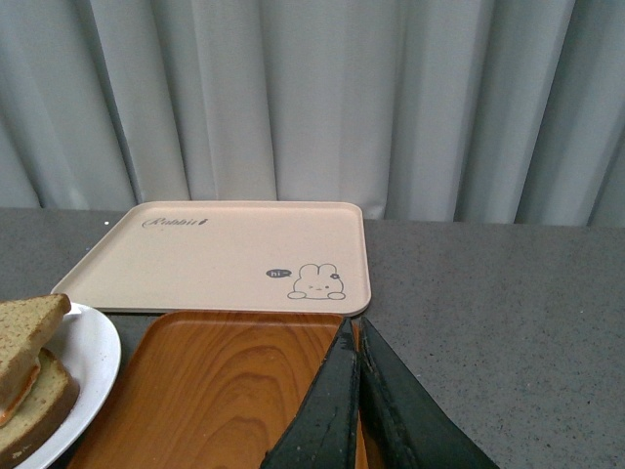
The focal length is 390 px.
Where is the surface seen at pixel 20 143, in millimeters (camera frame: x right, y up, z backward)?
(-485, 160, -639)

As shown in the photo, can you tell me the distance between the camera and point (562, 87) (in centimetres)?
53.6

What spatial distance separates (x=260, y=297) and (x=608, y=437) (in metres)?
0.346

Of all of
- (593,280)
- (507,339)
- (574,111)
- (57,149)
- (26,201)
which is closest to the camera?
(507,339)

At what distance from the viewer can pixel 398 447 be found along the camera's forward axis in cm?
6.5

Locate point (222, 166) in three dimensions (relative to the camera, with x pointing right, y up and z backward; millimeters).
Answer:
(-142, 113, -606)

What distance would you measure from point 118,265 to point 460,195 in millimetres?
528

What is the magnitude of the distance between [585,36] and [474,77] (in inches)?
5.59

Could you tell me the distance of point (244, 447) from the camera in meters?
0.302

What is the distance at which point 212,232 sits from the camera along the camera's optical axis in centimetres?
58.5

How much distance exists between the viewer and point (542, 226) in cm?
59.7

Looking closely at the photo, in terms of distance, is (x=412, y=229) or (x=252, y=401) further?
(x=412, y=229)

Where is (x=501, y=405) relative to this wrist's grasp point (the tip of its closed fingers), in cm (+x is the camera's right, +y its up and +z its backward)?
(15.5, -12.2, -23.3)

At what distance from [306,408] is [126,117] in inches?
23.63

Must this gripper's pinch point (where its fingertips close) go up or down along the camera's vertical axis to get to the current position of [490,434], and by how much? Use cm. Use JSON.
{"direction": "down", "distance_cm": 13.6}

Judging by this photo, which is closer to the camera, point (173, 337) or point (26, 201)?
point (173, 337)

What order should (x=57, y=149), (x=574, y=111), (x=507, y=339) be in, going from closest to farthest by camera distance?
(x=507, y=339), (x=574, y=111), (x=57, y=149)

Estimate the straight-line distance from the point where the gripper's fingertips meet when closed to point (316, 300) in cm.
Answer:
35.4

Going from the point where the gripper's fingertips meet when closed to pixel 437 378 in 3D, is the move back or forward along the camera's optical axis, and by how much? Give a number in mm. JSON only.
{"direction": "forward", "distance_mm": 259}

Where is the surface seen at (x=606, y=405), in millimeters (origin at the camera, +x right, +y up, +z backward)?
(253, -144, -332)

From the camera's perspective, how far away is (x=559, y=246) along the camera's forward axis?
21.60 inches

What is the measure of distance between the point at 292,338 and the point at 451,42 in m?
0.421

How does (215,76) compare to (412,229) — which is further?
(412,229)

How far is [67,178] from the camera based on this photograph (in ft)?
2.127

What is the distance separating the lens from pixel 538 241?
55.9 cm

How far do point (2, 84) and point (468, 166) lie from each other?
724 mm

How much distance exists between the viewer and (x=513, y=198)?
0.603 m
